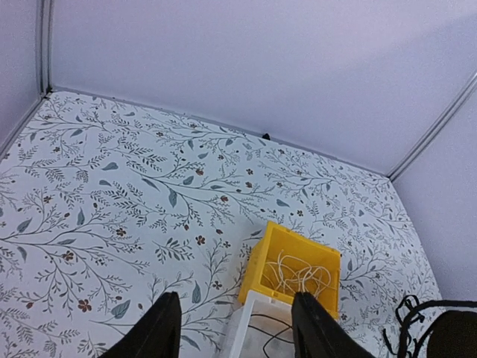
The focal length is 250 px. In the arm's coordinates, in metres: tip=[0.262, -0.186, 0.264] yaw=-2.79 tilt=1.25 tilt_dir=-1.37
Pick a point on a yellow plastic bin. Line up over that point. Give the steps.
Yellow plastic bin: pixel (279, 240)
Going straight down, the gripper lands at: (156, 345)
Offset right in the picture ≈ 0.156 m
Offset up in the picture ≈ 0.167 m
Picture right, in the arm's axes = (cos(yaw), sin(yaw)) = (cos(-2.79), sin(-2.79)) = (-0.939, -0.344)
Picture up, in the arm's axes = (-sin(yaw), cos(yaw)) = (0.344, -0.939)
Move = offset right × picture right + offset up × picture up = 0.156 × (-0.939, -0.344) + 0.167 × (0.344, -0.939) = (-0.089, -0.210) m
Target = tip + move = (0.262, -0.186) + (-0.089, -0.210) = (0.173, -0.396) m
Distance to move = √((-0.089)² + (-0.210)²) = 0.228 m
Lined up to begin with (within 0.02 m)? 0.228 ≥ 0.02, so no
